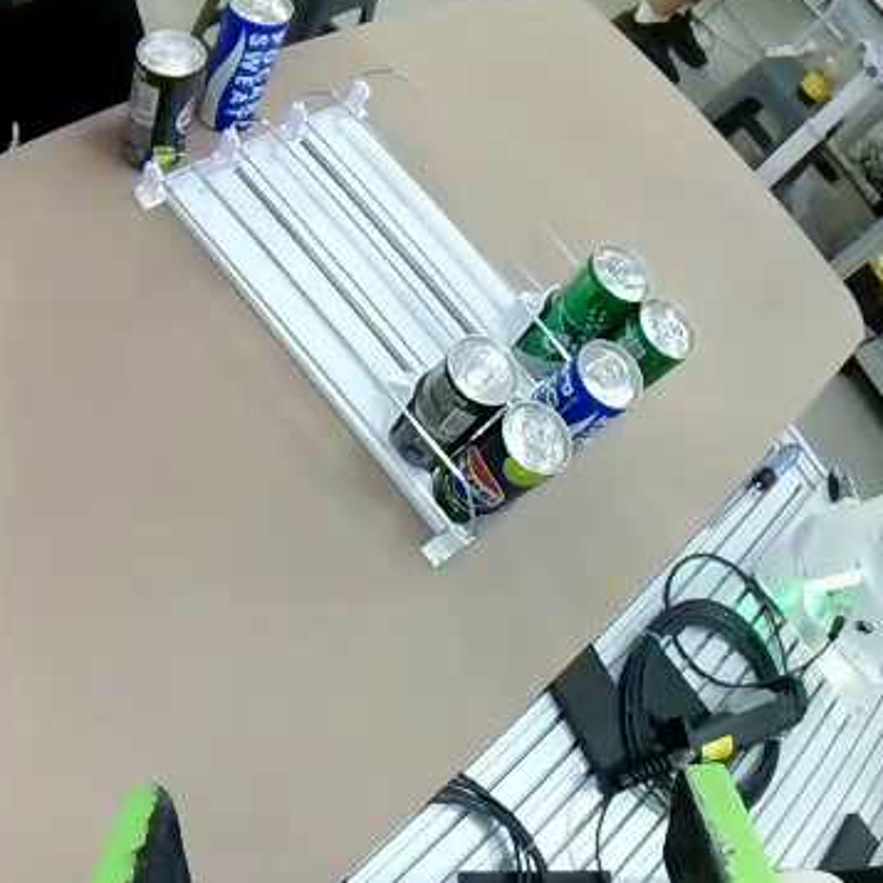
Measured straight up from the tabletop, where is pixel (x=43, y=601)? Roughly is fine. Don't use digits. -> zero inches
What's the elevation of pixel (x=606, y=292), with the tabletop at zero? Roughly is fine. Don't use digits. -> six inches
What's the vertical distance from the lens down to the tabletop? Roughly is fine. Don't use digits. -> twenty-three inches
